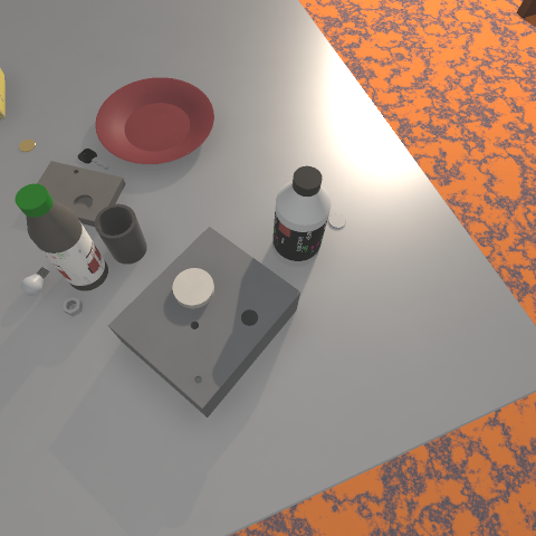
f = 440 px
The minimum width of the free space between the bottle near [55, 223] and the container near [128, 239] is 1.0 cm.
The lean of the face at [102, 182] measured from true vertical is 90 deg.
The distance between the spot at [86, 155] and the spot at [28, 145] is 9.2 cm.
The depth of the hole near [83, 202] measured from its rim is 0.6 cm.
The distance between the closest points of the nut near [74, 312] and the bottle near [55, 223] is 1.3 cm.
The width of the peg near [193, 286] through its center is 4.5 cm.
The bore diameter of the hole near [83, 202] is 2.6 cm.
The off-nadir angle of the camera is 27 deg.
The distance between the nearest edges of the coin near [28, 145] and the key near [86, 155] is 7.0 cm.
